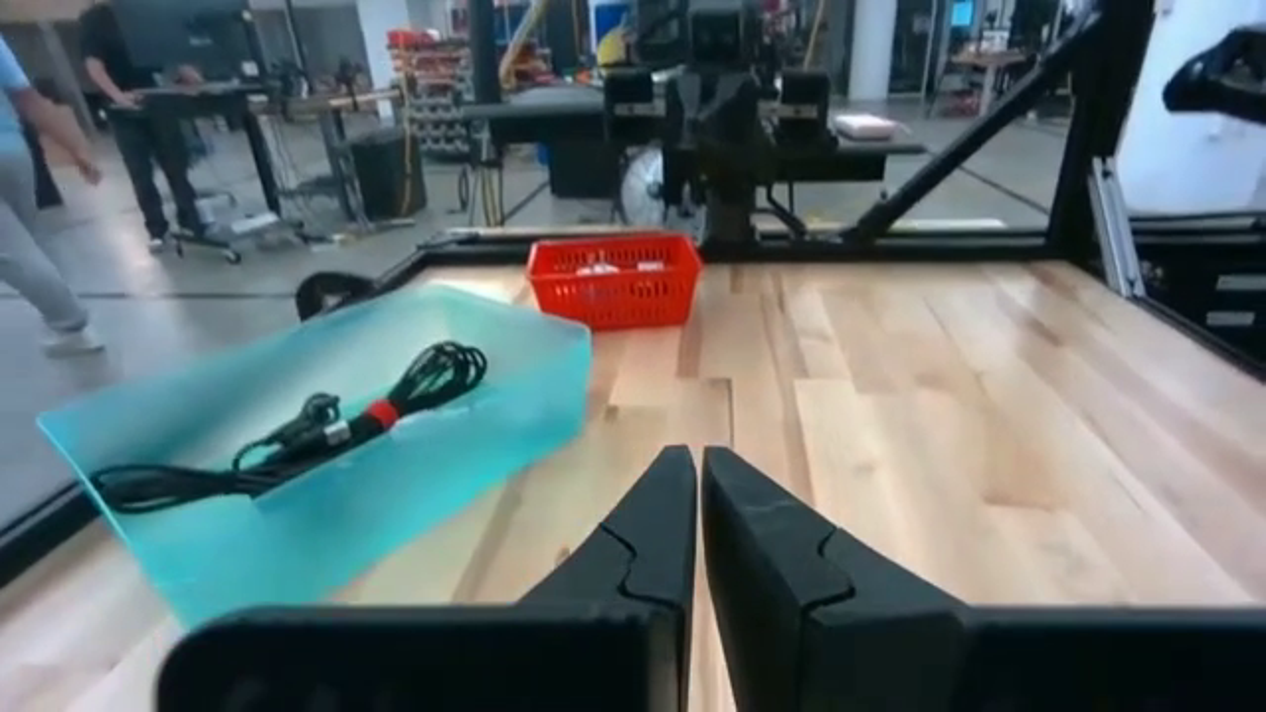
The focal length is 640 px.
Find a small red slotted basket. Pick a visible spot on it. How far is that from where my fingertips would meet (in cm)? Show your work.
Where the fingertips would meet: at (698, 474), depth: about 11.0 cm
Small red slotted basket: at (614, 283), depth: about 55.2 cm
Forward = object depth - fingertip depth = 55.2 - 11.0 = 44.2 cm
Right of the fingertips: about -3.1 cm
Down from the fingertips: about -8.6 cm
Straight-line distance = sqrt(forward^2 + right^2 + down^2) = sqrt(44.2^2 + (-3.1)^2 + (-8.6)^2) = 45.1 cm
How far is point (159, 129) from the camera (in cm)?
315.8
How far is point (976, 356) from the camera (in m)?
0.494
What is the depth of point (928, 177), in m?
0.675
